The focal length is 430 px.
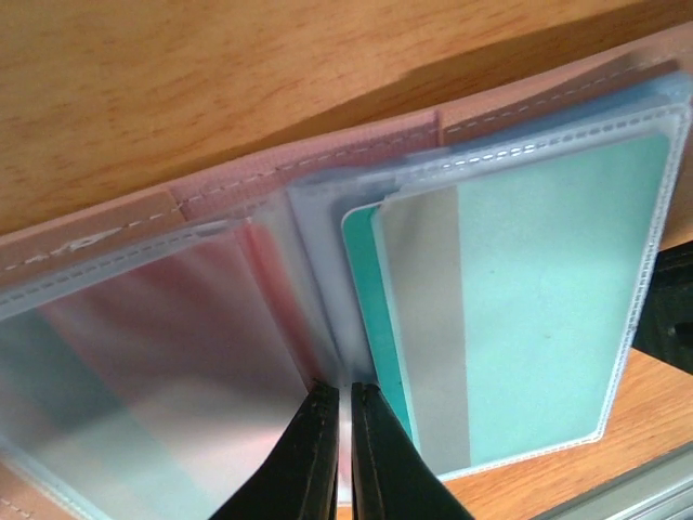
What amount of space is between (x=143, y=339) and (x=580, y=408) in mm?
108

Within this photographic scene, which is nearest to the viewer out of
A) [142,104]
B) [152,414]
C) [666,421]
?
[142,104]

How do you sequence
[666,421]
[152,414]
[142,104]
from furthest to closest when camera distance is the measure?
[666,421] > [152,414] > [142,104]

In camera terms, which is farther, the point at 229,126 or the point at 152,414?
the point at 152,414

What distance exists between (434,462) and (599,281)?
6.1 cm

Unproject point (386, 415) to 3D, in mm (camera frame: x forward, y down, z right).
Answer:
(75, 28, 8)

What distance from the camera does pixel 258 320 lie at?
0.080 meters

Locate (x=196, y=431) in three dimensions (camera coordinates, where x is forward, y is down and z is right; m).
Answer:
(0.092, 0.038, -0.032)

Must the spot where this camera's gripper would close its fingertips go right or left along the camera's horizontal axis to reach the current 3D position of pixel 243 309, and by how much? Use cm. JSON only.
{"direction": "left", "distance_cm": 1.9}

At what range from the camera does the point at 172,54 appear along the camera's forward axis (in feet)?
0.187

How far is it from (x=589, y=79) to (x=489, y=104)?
20mm

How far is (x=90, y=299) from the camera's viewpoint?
7.0cm

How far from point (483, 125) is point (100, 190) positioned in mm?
62

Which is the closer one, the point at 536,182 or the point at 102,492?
the point at 536,182

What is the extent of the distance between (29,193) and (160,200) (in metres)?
0.018

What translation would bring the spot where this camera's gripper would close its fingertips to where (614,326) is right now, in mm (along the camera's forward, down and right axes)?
(0, -18, 61)

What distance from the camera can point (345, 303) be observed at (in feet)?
0.260

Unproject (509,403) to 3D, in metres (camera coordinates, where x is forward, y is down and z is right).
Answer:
(0.103, 0.036, 0.041)

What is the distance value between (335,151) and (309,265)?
0.021m

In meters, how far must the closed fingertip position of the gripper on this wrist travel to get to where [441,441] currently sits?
0.029

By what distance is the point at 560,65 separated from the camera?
74 mm

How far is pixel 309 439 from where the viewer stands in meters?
0.067

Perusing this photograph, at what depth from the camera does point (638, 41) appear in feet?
0.250

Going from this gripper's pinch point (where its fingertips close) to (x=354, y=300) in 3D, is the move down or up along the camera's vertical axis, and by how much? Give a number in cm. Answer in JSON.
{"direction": "up", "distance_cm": 2.6}

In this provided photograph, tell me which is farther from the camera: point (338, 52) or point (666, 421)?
point (666, 421)

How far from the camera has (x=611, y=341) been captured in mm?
98

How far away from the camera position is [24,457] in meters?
0.082
